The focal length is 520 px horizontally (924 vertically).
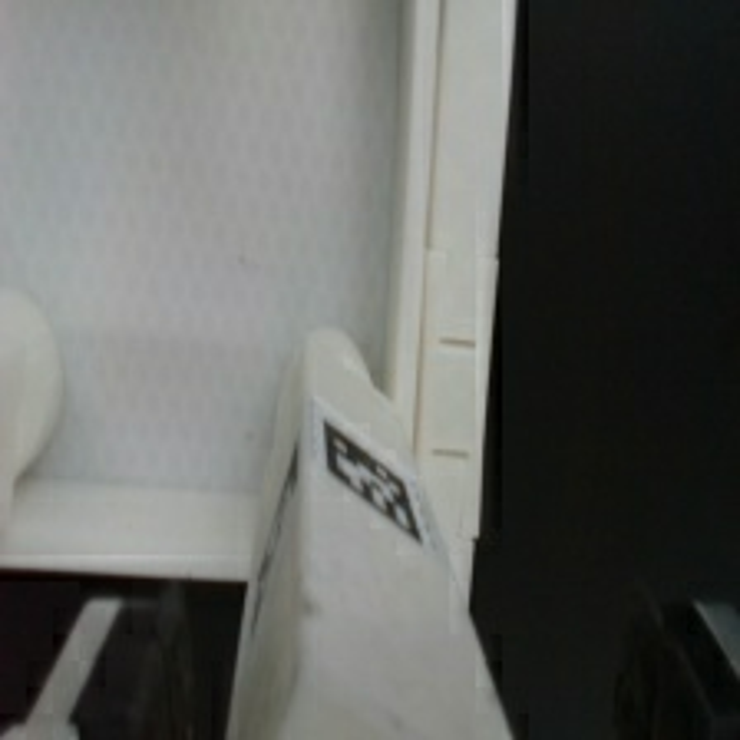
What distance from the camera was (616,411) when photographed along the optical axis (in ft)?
0.66

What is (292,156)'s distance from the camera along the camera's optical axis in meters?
0.17

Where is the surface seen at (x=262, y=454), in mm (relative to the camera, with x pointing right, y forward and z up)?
(-40, 184, -18)

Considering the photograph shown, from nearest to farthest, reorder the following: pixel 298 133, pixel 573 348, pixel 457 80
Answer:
1. pixel 457 80
2. pixel 298 133
3. pixel 573 348

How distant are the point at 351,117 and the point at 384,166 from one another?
1.4 centimetres

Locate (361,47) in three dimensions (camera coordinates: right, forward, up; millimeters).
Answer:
(-4, 170, 58)

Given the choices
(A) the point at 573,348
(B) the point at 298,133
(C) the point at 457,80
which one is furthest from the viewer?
(A) the point at 573,348

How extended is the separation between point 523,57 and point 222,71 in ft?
0.33

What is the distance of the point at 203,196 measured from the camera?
0.559 feet

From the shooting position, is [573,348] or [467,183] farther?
[573,348]

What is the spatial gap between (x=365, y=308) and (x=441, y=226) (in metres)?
0.04

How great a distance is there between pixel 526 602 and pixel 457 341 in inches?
3.18

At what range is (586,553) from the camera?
20.6 cm

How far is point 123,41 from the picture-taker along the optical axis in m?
0.16

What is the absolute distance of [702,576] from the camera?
0.21m

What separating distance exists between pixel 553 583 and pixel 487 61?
0.12 m

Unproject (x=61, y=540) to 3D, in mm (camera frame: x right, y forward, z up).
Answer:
(-96, 160, -30)

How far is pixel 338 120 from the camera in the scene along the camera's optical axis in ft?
0.57

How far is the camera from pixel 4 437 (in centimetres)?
14.8

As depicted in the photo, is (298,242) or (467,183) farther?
(298,242)

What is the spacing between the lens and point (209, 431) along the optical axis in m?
0.18
